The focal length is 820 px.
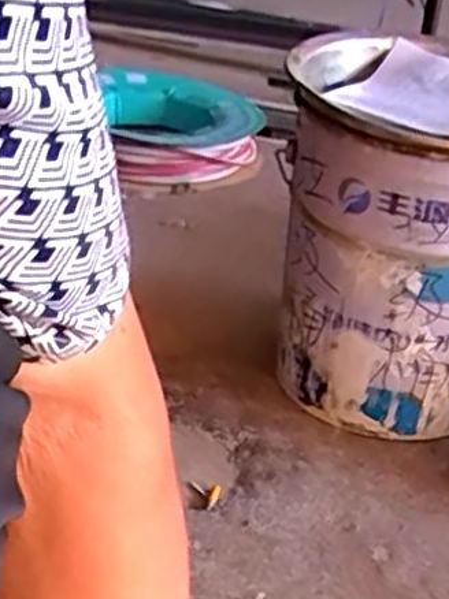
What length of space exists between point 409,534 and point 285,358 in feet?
0.864

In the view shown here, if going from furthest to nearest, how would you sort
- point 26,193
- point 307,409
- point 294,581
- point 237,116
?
point 237,116 → point 307,409 → point 294,581 → point 26,193

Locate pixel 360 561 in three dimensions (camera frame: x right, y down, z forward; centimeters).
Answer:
(12.7, 24.4, 73.9)

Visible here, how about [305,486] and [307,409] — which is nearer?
[305,486]

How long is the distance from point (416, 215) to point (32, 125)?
0.623m

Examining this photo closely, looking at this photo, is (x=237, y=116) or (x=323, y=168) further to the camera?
(x=237, y=116)

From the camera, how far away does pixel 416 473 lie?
2.830ft

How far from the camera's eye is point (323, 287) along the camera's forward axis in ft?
2.831

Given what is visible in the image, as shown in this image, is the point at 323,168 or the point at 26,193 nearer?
the point at 26,193

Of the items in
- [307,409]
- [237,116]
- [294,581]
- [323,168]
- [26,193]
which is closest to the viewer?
[26,193]

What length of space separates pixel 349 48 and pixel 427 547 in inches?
21.46

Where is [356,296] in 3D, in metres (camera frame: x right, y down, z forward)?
(0.134, -0.003, 0.831)

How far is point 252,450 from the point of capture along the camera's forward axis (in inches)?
34.24

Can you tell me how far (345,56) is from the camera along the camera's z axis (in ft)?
3.109

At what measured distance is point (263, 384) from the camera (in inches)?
38.72

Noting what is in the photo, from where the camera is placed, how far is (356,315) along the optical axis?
0.842 meters

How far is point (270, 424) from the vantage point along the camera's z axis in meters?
0.903

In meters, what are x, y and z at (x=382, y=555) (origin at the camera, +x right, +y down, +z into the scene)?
(0.149, 0.241, 0.745)

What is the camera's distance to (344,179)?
0.799m

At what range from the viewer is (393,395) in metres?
0.870

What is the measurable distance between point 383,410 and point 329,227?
0.688 feet

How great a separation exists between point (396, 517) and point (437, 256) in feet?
0.858

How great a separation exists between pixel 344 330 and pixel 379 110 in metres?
0.221
